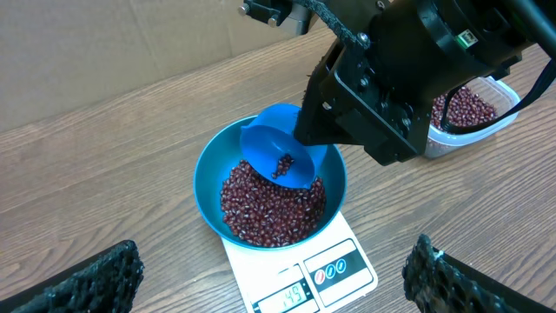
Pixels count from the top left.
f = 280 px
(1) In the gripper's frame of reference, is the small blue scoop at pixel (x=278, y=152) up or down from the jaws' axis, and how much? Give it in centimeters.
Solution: 5.6 down
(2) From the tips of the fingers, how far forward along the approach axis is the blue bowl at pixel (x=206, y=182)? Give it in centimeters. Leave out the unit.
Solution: 21.6
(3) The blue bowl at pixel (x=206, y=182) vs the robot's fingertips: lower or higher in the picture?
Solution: higher
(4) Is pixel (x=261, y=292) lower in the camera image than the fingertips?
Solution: yes
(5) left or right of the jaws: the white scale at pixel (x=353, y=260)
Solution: right
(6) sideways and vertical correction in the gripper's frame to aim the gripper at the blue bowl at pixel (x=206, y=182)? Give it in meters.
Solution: 0.085 left, 0.101 down
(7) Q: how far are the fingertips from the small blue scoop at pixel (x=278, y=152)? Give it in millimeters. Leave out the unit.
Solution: 211
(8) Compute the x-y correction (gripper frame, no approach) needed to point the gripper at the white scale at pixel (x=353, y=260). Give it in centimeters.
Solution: 9.0 right, 18.9 down
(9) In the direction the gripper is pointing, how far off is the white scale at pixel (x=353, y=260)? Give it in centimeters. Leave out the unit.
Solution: 18.0
